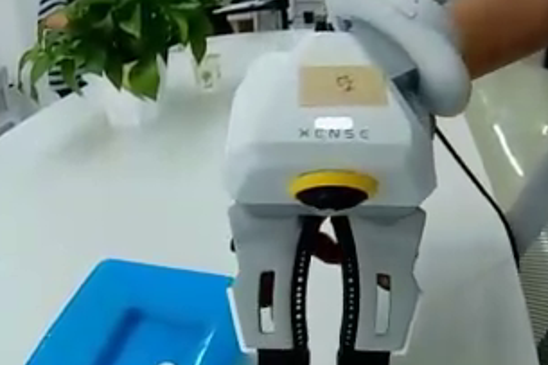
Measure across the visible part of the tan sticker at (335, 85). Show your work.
True size ≈ 2.4 cm
Endpoints: (300, 85), (385, 85)
Size in pixels = 385 - 300 = 85 px
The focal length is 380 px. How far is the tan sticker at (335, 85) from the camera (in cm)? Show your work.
Distance = focal length · true size / size in pixels = 380 · 2.4 / 85 = 10.7 cm
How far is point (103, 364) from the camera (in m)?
0.240
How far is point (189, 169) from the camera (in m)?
0.489
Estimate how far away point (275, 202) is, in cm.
13.2
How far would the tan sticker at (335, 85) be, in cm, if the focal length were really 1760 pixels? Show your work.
Distance = focal length · true size / size in pixels = 1760 · 2.4 / 85 = 49.7 cm
